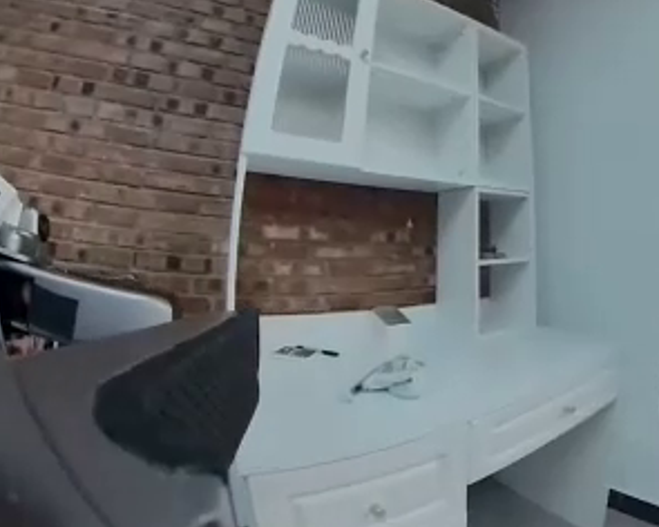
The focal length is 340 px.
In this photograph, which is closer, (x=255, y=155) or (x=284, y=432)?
(x=284, y=432)

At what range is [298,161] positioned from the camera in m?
0.859

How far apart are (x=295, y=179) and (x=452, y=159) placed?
54.7cm

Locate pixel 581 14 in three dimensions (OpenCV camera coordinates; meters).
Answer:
(0.985, -1.000, 0.845)

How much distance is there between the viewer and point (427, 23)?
3.244ft

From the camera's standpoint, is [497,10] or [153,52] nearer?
[153,52]

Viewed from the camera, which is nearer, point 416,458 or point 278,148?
point 416,458

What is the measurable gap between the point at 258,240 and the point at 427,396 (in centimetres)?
69.6

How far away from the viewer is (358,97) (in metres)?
0.847

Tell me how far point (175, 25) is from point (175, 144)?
1.321 feet

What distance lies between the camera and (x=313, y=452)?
0.550 meters

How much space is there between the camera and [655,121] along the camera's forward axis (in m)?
0.668

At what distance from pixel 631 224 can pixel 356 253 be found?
97.1 centimetres

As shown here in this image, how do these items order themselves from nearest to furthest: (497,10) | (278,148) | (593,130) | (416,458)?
(416,458), (278,148), (593,130), (497,10)

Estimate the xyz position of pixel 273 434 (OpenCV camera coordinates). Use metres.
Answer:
(-0.103, 0.284, 0.597)

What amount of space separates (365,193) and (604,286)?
36.75 inches

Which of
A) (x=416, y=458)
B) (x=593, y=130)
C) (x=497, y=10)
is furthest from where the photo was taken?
(x=497, y=10)

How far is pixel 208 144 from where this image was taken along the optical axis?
106.2cm

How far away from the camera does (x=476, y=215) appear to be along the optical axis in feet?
3.276

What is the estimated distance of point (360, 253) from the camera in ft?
4.083

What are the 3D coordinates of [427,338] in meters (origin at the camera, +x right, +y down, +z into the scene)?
(0.306, 0.254, 1.106)

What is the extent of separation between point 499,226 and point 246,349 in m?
1.335

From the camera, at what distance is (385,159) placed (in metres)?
1.154
